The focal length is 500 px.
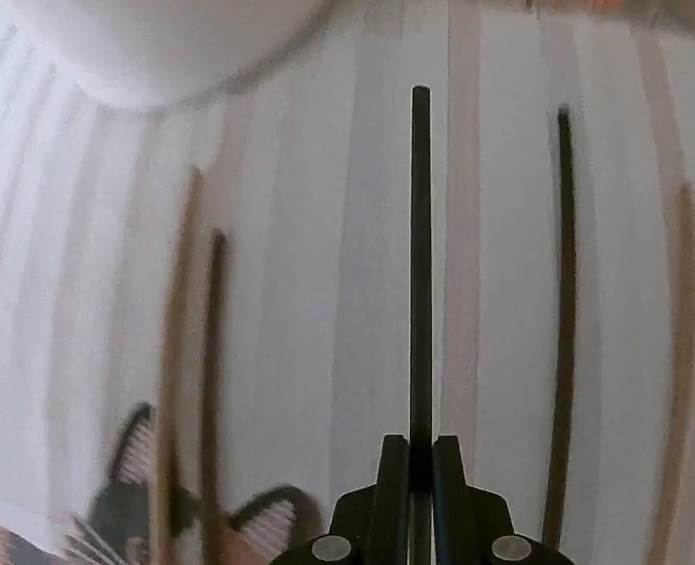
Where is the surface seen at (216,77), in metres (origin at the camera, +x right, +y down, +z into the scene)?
(-0.050, -0.075, 0.166)

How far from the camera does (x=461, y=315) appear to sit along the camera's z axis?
13.8cm

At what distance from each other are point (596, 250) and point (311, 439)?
3.99 inches

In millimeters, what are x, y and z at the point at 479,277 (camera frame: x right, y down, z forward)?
(38, -2, 139)

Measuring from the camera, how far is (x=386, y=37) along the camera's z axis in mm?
167

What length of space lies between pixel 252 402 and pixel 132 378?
0.157ft

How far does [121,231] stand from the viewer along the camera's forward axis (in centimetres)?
17.3

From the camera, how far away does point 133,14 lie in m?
0.12

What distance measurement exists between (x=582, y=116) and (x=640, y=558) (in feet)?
0.47

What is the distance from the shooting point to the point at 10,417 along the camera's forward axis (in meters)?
0.17

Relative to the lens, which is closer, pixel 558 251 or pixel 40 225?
pixel 558 251

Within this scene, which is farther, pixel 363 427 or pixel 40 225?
pixel 40 225

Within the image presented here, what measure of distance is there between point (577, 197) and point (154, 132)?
157mm

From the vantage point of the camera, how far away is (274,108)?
169mm

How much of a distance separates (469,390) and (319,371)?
44mm

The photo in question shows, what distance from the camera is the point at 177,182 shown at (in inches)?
6.77

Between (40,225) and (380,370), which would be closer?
(380,370)

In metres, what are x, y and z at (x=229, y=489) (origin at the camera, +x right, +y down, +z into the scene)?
(-0.038, 0.063, 0.141)

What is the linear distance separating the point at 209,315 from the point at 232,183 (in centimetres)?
4.5

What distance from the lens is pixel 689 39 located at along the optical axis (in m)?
0.14

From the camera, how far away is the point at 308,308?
0.15 m
